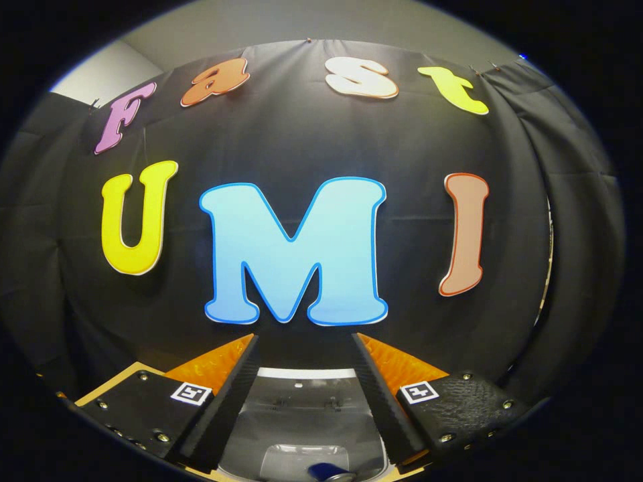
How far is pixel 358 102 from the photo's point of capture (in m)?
0.379

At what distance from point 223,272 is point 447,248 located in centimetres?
43.3

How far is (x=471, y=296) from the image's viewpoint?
15.57 inches

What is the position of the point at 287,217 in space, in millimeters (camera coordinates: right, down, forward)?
(-57, -46, 363)

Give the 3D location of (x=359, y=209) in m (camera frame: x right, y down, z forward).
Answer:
(0.065, -0.060, 0.360)

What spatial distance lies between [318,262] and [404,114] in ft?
1.352

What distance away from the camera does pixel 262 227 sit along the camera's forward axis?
35.4cm

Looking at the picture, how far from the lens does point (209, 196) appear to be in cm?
35.5

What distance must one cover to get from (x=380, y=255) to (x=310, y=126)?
0.316 metres

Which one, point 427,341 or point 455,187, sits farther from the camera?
point 427,341

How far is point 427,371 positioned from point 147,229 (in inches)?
20.83

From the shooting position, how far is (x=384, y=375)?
84 millimetres

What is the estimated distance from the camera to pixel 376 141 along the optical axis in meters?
0.372

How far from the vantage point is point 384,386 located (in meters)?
0.072

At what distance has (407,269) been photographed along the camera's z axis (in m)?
0.374

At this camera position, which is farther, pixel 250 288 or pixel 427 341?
pixel 427 341
